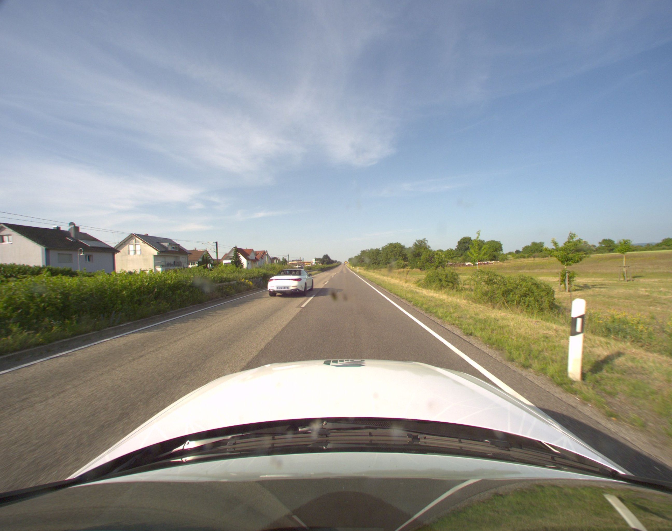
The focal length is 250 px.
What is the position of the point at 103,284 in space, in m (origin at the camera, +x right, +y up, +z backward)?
(-6.38, -0.54, -6.75)

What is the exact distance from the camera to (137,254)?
55.4 meters

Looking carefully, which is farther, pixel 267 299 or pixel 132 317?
pixel 267 299

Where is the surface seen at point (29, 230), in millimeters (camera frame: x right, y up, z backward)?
(-45213, 4773, -36501)

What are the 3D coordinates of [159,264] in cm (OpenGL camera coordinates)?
(-4139, -4, -5751)

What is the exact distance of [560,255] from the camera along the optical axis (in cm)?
1760

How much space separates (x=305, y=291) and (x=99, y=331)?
819cm

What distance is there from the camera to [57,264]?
36.1 meters

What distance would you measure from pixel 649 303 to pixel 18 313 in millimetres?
22556

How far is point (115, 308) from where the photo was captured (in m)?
6.53

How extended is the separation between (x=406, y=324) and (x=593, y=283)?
26.1 metres

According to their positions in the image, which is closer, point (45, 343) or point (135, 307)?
point (45, 343)

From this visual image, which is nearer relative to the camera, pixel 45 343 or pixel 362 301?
pixel 45 343

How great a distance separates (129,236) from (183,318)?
63787mm

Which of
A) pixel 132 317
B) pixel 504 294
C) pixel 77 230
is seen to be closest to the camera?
pixel 132 317

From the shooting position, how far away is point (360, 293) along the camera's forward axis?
43.4 ft

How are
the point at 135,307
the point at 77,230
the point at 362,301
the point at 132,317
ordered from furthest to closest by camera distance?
the point at 77,230, the point at 362,301, the point at 135,307, the point at 132,317

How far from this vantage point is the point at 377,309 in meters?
8.54

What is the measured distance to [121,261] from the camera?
55.4 meters

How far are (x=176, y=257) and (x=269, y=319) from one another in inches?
2677

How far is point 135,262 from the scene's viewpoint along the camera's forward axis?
5541 cm

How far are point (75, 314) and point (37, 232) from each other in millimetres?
50179

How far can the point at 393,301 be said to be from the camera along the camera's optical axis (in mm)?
10220
